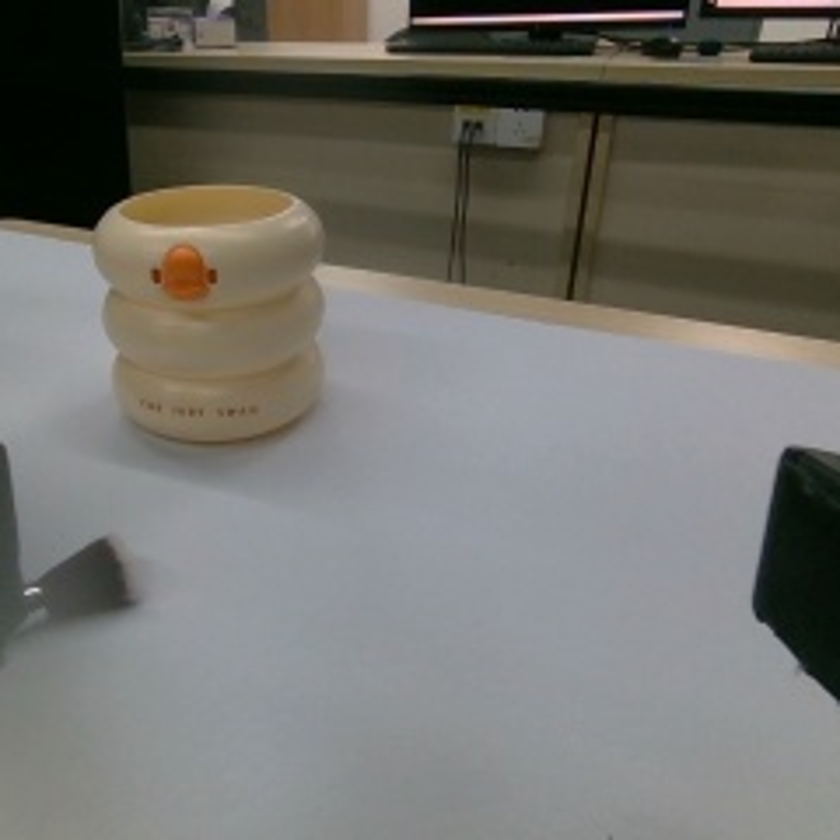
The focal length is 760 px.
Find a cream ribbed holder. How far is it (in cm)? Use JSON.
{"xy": [208, 253], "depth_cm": 30.2}
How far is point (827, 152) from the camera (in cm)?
131.9
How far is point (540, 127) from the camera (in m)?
1.461
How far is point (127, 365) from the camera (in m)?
0.349
